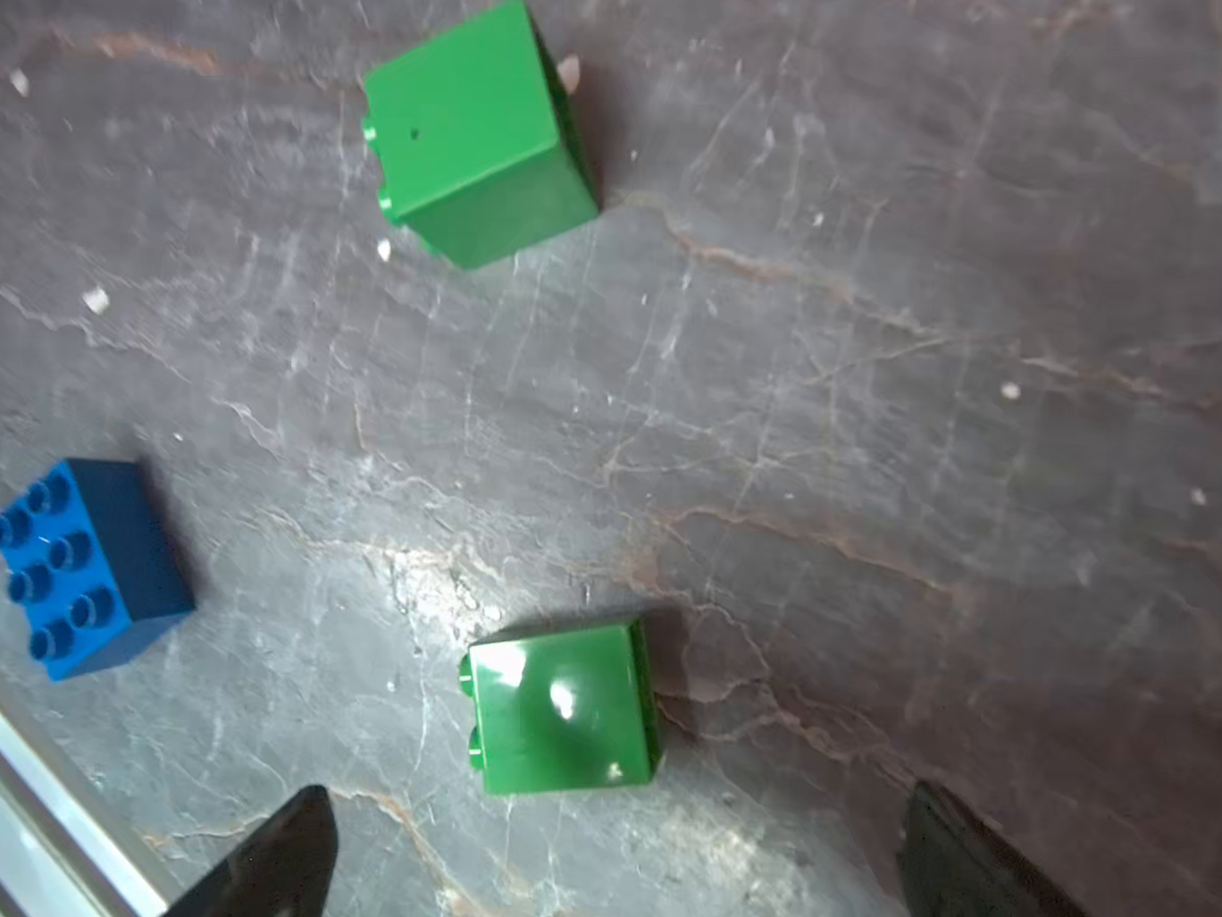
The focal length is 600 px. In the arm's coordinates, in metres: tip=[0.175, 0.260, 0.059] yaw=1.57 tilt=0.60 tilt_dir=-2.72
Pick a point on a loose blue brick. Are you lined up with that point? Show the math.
Loose blue brick: pixel (87, 569)
Going straight down, the gripper lands at: (646, 750)
Offset right in the picture ≈ -0.150 m
Offset up in the picture ≈ 0.034 m
Picture right, in the arm's axes = (cos(yaw), sin(yaw)) = (cos(1.57), sin(1.57)) = (0.001, 1.000)
Picture up, in the arm's axes = (-sin(yaw), cos(yaw)) = (-1.000, 0.001)
Move = offset right × picture right + offset up × picture up = -0.150 × (0.001, 1.000) + 0.034 × (-1.000, 0.001) = (-0.034, -0.150) m
Target = tip + move = (0.175, 0.260) + (-0.034, -0.150) = (0.141, 0.110) m
Distance to move = √((-0.034)² + (-0.150)²) = 0.154 m
Lined up (within 0.02 m)? 0.154 ≥ 0.02, so no
